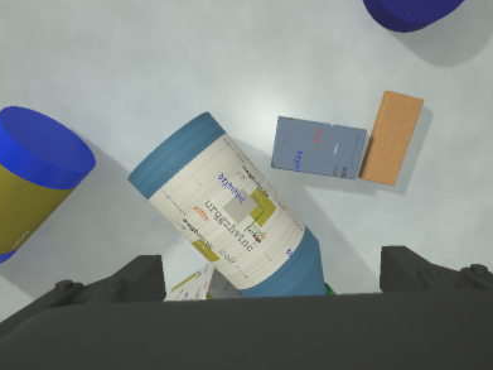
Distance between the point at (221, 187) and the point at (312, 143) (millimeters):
70 millimetres
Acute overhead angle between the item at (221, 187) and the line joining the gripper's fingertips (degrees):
52 degrees
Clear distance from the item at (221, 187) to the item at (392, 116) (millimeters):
50 millimetres
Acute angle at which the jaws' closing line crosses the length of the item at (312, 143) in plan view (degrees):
10 degrees
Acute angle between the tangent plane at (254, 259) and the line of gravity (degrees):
90 degrees
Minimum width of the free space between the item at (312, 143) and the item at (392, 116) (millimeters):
6 millimetres
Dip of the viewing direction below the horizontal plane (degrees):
77 degrees
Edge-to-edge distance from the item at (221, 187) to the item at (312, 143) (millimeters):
9 millimetres
